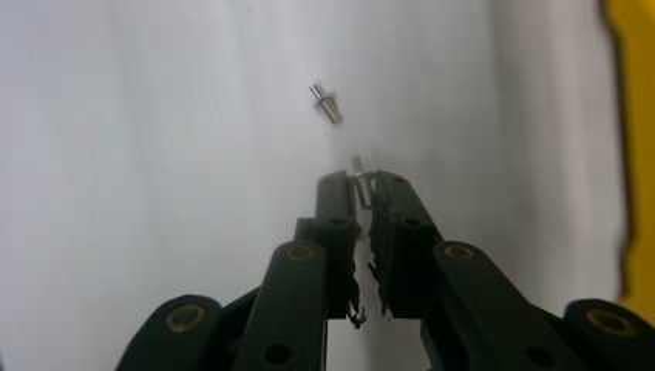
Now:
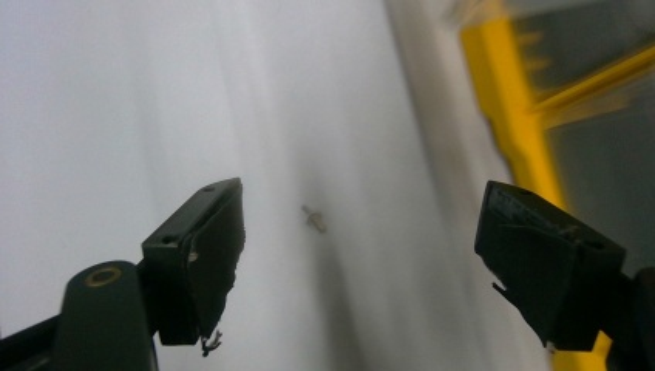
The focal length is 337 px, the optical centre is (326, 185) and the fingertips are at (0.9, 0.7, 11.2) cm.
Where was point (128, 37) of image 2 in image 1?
out of view
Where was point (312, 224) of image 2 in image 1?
[325, 110]
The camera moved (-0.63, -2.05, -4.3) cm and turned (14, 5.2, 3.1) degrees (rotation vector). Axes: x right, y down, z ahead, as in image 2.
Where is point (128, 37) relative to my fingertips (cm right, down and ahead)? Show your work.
In image 1: out of view, so can't triangulate
Depth ≈ 18.6 cm
Right of the camera = (x - centre x) · depth / focal length = (128 - 326) · 18.6 / 337 = -10.9 cm
Down from the camera = (y - centre y) · depth / focal length = (37 - 185) · 18.6 / 337 = -8.2 cm
Offset = (right, down, depth) - fingertips = (-10.9, -8.2, 18.6) - (0.9, 0.7, 11.2) = (-11.8, -8.9, 7.4) cm
Is that point where the fingertips would close? no
